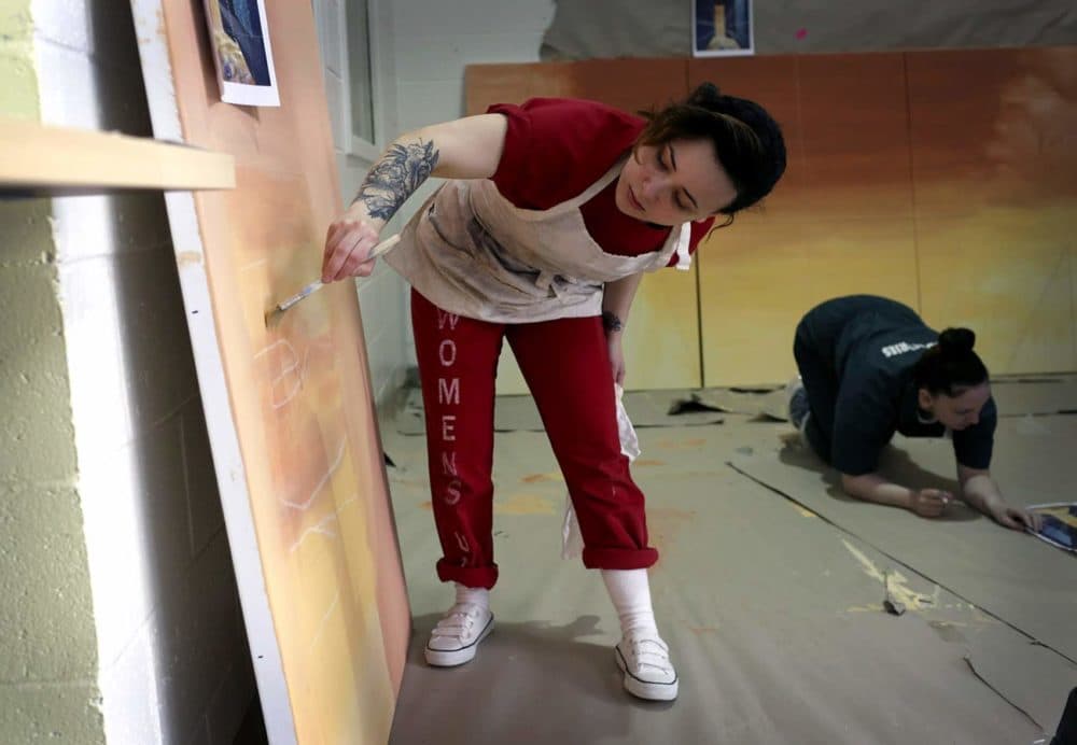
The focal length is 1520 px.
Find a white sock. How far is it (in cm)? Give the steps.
Pixel: (631, 600)
Opposite edges: (618, 570), (644, 631)
Size in the image = √((644 − 618)² + (631 − 570)²) = 66 px
Actual size ≈ 12.4 cm
Distance from the camera = focal length × actual size ÷ size in the image = 1520 × 12.4 ÷ 66 = 285.6 cm
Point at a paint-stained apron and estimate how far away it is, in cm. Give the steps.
Pixel: (515, 255)
Opposite edges: (388, 253), (687, 262)
Size in the image = √((687 − 388)² + (262 − 253)²) = 299 px
Actual size ≈ 54.2 cm
Distance from the camera = focal length × actual size ÷ size in the image = 1520 × 54.2 ÷ 299 = 275.5 cm
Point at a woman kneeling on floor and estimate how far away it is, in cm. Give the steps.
Pixel: (892, 396)
Opposite edges: (803, 317), (1030, 525)
Size in the image = √((1030 − 803)² + (525 − 317)²) = 308 px
Actual size ≈ 75.9 cm
Distance from the camera = focal length × actual size ÷ size in the image = 1520 × 75.9 ÷ 308 = 374.6 cm
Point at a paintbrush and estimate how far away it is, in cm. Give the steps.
Pixel: (320, 284)
Opposite edges: (265, 319), (400, 237)
Size in the image = √((400 − 265)² + (319 − 237)²) = 158 px
Actual size ≈ 23.4 cm
Distance from the camera = focal length × actual size ÷ size in the image = 1520 × 23.4 ÷ 158 = 225.1 cm
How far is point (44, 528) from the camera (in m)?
1.971
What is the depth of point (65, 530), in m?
1.972
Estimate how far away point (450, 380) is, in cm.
278.2
